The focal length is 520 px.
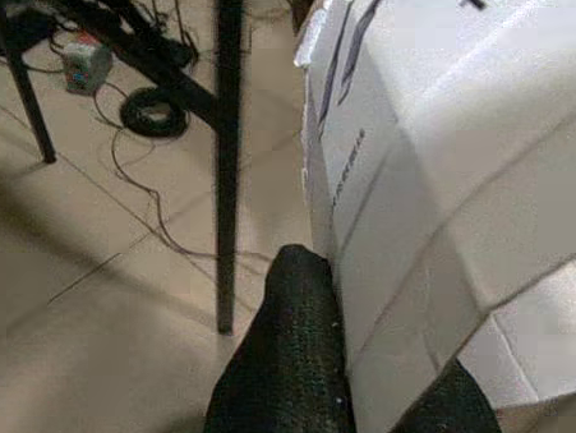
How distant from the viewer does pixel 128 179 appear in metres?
1.116

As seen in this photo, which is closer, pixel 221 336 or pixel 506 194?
pixel 506 194

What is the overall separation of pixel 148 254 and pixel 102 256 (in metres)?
0.084

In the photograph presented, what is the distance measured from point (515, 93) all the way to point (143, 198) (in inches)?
42.31

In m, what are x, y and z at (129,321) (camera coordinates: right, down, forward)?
(-0.276, 0.183, 0.901)

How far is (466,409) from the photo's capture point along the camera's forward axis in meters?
0.064

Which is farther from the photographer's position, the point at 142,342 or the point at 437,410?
the point at 142,342

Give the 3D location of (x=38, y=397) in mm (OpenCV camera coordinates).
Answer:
(-395, 287, 814)

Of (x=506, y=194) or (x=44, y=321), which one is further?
(x=44, y=321)

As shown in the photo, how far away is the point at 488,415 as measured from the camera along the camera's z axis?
0.065m

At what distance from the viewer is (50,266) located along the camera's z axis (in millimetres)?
949

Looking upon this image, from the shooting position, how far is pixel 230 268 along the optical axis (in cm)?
75.5

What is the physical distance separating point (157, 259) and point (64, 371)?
25.2cm

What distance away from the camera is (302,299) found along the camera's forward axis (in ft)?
0.229

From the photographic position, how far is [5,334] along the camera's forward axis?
86.4cm

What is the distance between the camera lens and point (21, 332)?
0.868 meters
